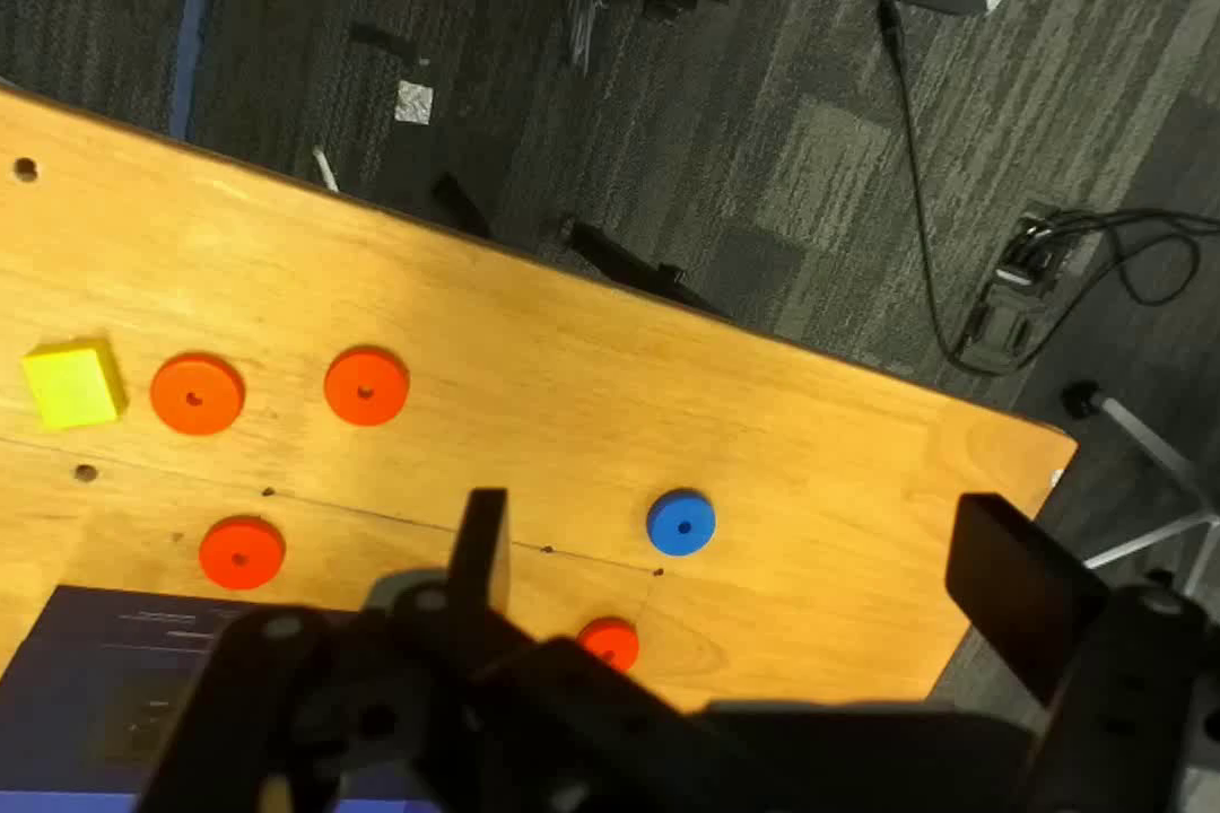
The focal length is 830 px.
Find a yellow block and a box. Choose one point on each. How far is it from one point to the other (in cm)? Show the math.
Yellow block: pixel (72, 387), depth ≈ 33.8 cm
Box: pixel (68, 701), depth ≈ 32.9 cm
Offset in the image plane ≈ 12.5 cm
Depth offset = 33.8 − 32.9 = 0.9 cm
Total distance = √(offset in the image plane² + depth offset²) = √(12.5² + 0.9²) = 12.5 cm
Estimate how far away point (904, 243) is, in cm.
138.0
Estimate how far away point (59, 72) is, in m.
1.040
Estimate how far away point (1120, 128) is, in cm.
138.5
